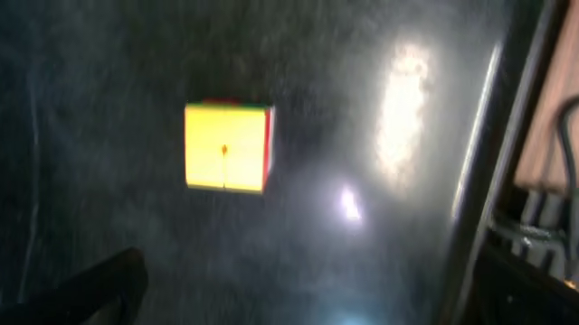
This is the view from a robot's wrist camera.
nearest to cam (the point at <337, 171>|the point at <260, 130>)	The point at <260, 130>.
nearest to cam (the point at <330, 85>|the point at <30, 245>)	The point at <330, 85>.
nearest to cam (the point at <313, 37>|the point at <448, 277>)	The point at <313, 37>.
